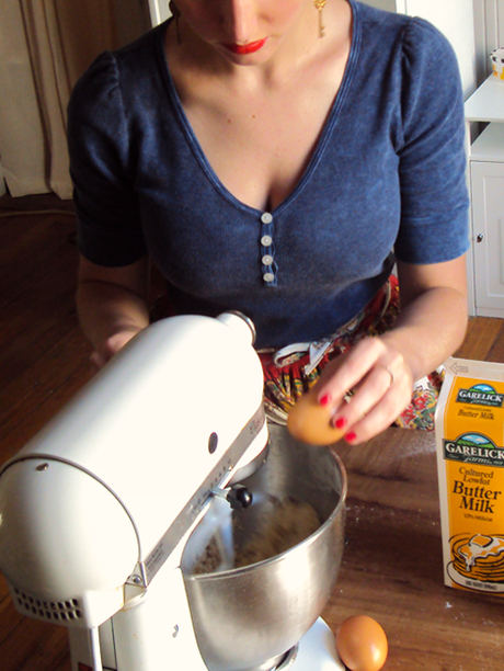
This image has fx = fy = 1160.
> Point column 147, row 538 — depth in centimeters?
It's roughly 92.2 cm from the lens.
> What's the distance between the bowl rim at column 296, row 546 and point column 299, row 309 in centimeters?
It comes to 45.2 cm.
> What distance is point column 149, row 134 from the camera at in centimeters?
About 130.3 cm.
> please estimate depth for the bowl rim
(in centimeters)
99.4 cm.
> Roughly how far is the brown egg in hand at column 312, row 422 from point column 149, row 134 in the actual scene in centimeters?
43.3 cm
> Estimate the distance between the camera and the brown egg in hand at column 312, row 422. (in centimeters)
104.6 cm or so.
